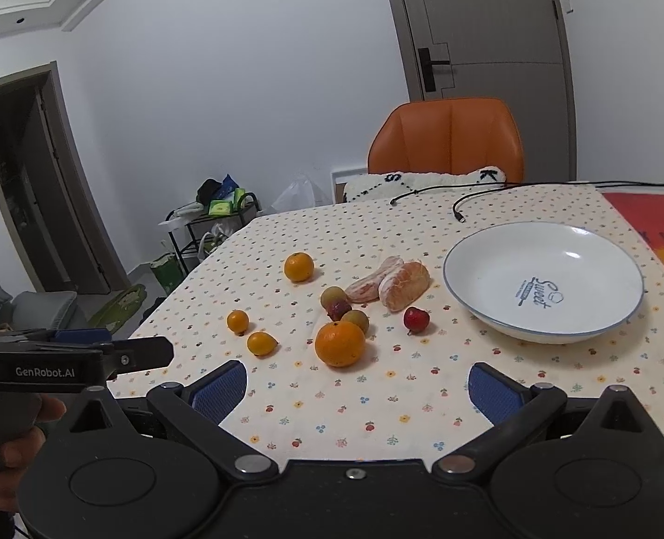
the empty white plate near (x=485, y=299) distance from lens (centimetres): 32.2
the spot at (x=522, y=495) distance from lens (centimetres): 4.1
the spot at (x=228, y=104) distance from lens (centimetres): 185.0
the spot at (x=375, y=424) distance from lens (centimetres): 23.9
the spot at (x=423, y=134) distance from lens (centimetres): 97.1
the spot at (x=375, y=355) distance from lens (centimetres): 30.3
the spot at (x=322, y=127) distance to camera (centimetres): 180.7
